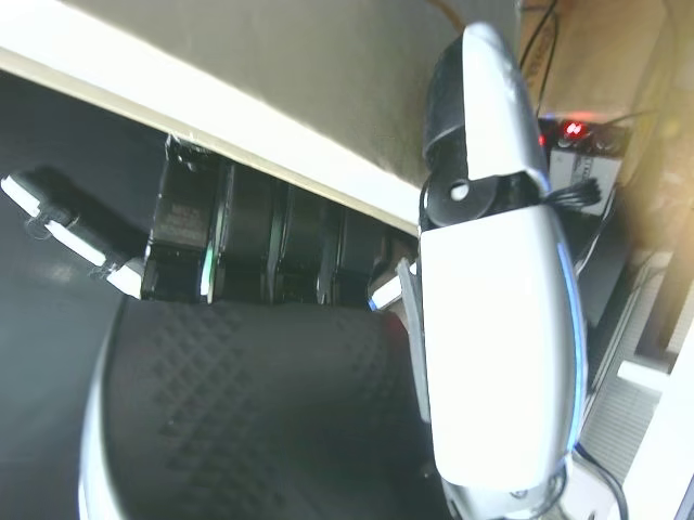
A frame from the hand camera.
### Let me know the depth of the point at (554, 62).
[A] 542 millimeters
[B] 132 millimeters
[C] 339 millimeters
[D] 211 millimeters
A

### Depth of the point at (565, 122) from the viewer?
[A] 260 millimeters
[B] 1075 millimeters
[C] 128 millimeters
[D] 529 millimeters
D

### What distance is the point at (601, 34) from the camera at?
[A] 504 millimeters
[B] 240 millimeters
A

